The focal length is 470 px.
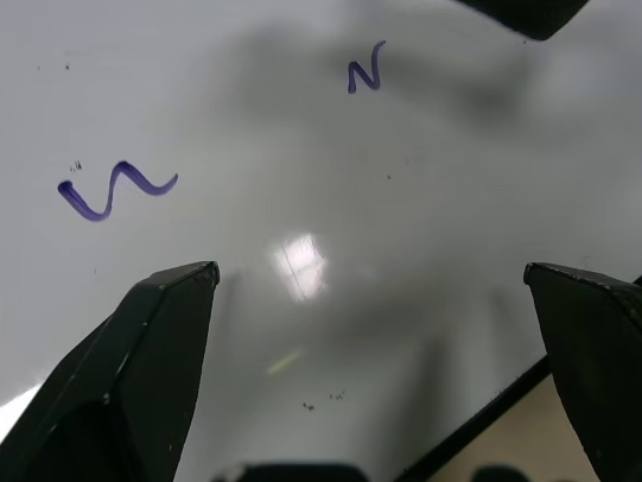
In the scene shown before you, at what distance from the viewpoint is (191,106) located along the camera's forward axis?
139mm

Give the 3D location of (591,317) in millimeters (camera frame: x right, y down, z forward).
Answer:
(47, 13, 78)

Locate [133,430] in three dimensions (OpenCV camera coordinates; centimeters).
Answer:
(-2.5, 2.6, 6.4)

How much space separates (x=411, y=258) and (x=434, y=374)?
3.2cm

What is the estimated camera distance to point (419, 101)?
0.150 meters

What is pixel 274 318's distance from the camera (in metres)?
0.121

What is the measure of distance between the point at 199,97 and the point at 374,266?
0.236 feet

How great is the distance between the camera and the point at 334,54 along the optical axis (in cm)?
15.1

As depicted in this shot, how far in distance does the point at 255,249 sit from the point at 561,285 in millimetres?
75

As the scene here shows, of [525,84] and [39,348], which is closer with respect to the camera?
[39,348]

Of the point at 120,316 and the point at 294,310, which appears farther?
the point at 294,310

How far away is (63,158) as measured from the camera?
12.9cm

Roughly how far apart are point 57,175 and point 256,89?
61 mm

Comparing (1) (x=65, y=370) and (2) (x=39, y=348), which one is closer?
(1) (x=65, y=370)

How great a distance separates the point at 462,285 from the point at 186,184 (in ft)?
0.269

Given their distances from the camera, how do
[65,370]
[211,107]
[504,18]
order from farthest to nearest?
[211,107] → [504,18] → [65,370]

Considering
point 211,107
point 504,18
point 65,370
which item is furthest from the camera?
point 211,107

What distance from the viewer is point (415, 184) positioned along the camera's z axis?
0.461 feet

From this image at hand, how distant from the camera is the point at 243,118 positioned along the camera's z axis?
0.459 ft

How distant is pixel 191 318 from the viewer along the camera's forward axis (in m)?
0.087

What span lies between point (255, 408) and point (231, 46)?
108 millimetres

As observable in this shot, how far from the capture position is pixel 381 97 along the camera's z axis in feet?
0.489

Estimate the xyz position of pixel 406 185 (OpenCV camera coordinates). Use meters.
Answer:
(0.026, -0.017, 0.140)
